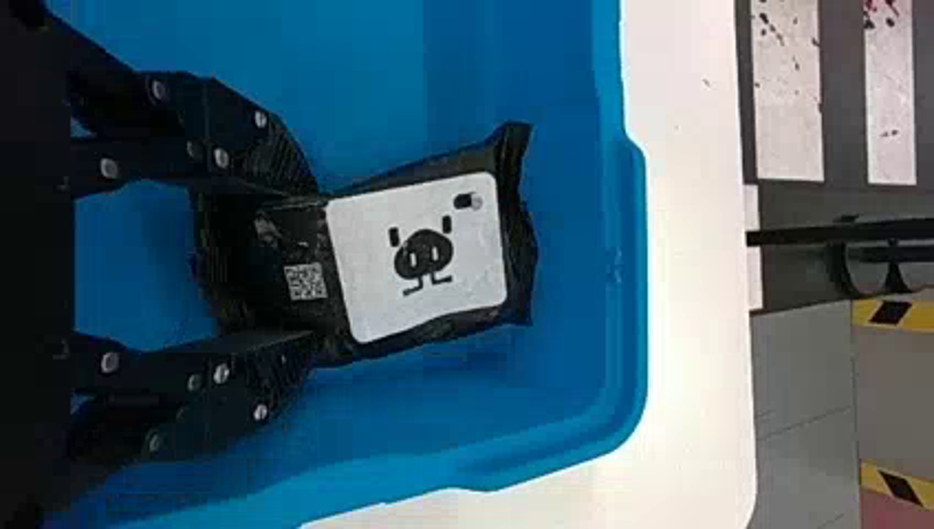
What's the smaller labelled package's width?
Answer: 69 millimetres
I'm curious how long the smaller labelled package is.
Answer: 118 millimetres
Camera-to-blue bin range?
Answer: 221 millimetres
